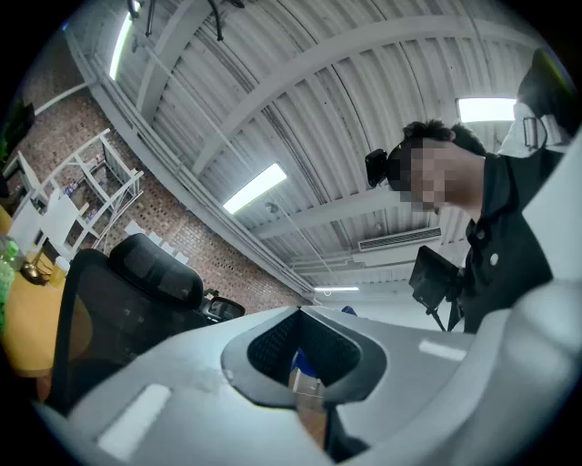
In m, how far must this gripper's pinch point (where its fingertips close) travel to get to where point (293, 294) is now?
4.21

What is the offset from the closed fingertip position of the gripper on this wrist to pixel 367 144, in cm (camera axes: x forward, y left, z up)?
(115.8, -82.0, 107.4)

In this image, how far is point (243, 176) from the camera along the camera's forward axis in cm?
202.2

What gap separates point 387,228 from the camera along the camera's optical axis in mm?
2048

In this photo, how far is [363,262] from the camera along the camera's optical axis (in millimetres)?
2583

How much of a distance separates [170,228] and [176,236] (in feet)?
0.53

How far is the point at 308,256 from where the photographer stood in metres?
3.23

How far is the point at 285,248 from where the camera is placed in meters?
3.28

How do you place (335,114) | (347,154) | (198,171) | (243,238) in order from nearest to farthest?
1. (335,114)
2. (347,154)
3. (198,171)
4. (243,238)

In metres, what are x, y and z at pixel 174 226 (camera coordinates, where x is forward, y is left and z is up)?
(1.885, 2.021, 0.151)

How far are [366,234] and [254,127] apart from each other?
2388 mm

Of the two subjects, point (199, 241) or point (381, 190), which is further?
point (199, 241)

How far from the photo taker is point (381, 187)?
157.2 centimetres

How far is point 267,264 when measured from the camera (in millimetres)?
3283

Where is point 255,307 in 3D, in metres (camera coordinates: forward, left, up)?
(2.836, 0.879, -1.632)

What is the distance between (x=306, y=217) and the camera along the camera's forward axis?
216.6 cm

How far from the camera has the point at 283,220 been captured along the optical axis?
2.47 m

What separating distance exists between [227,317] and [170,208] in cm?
218.3

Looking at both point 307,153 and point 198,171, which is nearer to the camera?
point 307,153

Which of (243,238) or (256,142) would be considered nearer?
(256,142)

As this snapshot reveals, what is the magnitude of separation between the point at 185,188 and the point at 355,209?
2.87 metres

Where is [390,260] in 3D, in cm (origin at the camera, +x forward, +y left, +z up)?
(211.6, -170.3, -45.4)

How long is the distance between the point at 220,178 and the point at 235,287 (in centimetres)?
210.3

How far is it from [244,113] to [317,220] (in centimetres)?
169.4

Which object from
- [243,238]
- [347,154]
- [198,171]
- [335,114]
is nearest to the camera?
[335,114]

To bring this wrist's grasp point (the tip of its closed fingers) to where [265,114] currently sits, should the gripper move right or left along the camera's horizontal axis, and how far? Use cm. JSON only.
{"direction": "left", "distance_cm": 33.9}

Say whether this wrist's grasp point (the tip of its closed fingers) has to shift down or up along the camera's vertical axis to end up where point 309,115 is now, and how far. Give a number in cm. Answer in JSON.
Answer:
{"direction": "up", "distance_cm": 137.2}
